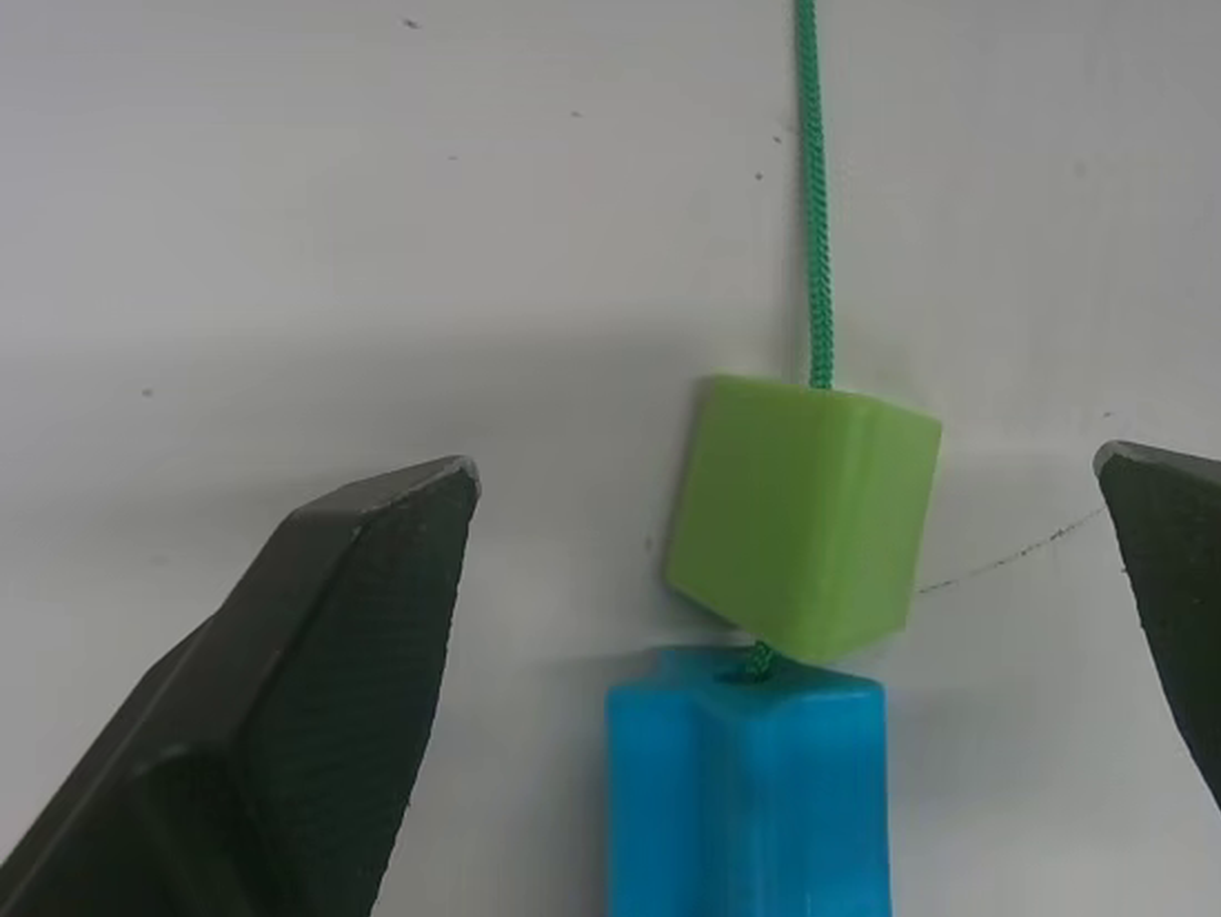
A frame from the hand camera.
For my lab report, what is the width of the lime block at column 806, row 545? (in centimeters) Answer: 3.1 cm
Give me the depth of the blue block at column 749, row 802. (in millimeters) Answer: 94 mm
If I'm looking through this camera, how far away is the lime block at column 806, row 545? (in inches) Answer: 3.9 in
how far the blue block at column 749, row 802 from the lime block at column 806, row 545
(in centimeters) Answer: 2.8 cm
